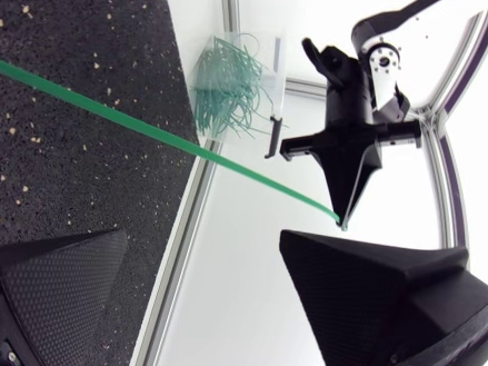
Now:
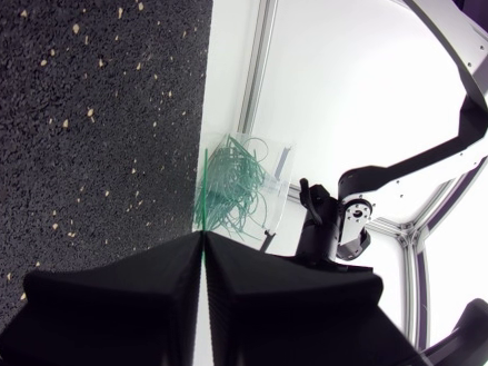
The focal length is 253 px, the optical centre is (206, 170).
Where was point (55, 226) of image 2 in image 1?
[12, 131]
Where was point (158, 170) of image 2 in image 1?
[129, 66]
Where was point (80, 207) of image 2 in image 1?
[38, 107]
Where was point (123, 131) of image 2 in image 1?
[71, 24]
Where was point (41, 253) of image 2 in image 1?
[3, 164]
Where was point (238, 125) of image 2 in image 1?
[223, 25]
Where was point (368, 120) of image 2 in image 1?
[359, 0]
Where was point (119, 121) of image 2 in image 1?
[62, 14]
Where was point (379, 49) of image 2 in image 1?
out of view
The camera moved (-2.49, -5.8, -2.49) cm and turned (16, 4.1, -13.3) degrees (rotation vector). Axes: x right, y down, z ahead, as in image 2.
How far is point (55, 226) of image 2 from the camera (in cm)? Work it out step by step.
Same point in image 1: (12, 131)
Lens distortion: too large to triangulate
Depth ≈ 14.9 cm
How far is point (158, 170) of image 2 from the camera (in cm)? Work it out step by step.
Same point in image 1: (129, 66)
Lens distortion: too large to triangulate
Depth ≈ 28.7 cm
